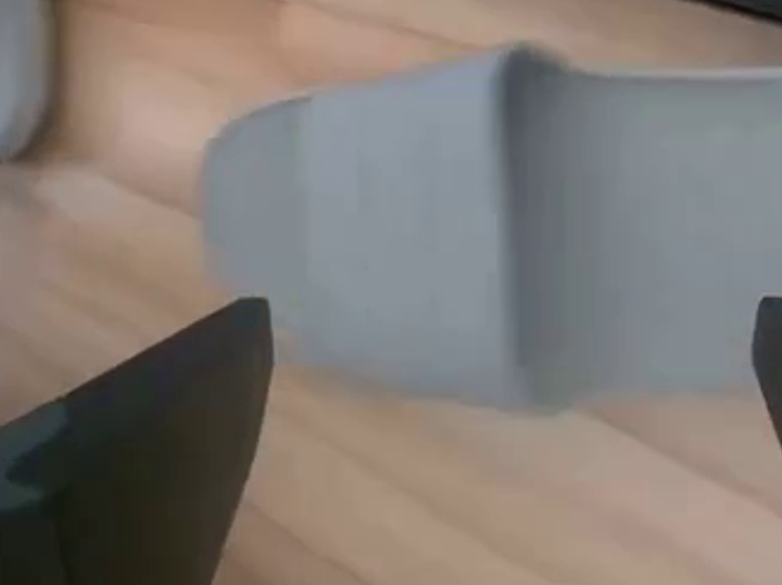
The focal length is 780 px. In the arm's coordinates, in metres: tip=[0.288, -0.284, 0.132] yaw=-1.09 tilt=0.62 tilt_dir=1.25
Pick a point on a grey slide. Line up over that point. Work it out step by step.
Grey slide: pixel (514, 224)
Spot straight below the gripper: (680, 285)
Error right in the image ≈ -0.036 m
Error up in the image ≈ 0.017 m
Image right, in the arm's axes = (cos(yaw), sin(yaw)) = (cos(-1.09), sin(-1.09)) = (0.462, -0.887)
Image up, in the arm's axes = (-sin(yaw), cos(yaw)) = (0.887, 0.462)
Move = error right · image right + error up · image up = -0.036 · (0.462, -0.887) + 0.017 · (0.887, 0.462) = (-0.002, 0.040) m
New position = tip + move = (0.288, -0.284) + (-0.002, 0.040) = (0.286, -0.244) m
Distance to move = √((-0.002)² + 0.040²) = 0.040 m
Lined up already (within 0.02 m)? 0.040 ≥ 0.02, so no
